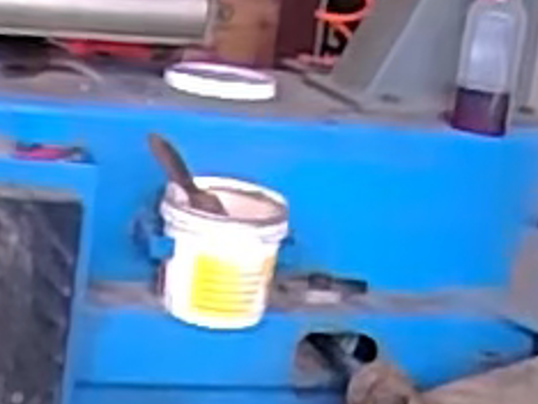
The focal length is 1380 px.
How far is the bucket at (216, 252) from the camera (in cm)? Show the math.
Endpoints: (223, 177), (223, 330)
True size ~ 15.1 cm
Size in pixels = 330 - 177 = 153 px
Distance = focal length * true size / size in pixels = 1380 * 15.1 / 153 = 136.2 cm
